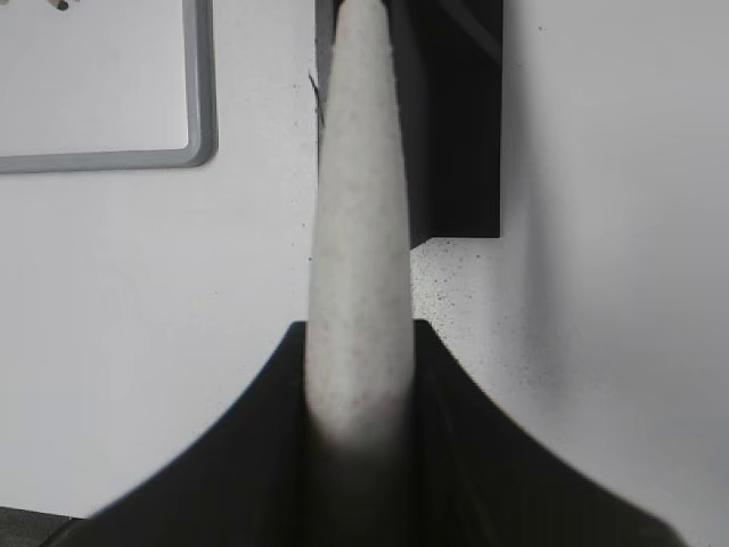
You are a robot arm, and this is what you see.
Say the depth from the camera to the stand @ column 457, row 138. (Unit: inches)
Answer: The camera is 9.8 in from the stand @ column 457, row 138.
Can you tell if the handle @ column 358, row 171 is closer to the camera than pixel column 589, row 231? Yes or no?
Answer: yes
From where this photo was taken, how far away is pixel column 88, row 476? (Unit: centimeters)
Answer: 31.2 cm, roughly.
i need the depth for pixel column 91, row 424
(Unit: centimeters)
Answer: 30.8 cm.
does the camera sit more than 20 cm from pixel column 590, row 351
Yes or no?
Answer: yes
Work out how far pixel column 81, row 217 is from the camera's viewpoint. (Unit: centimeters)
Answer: Depth: 29.7 cm.
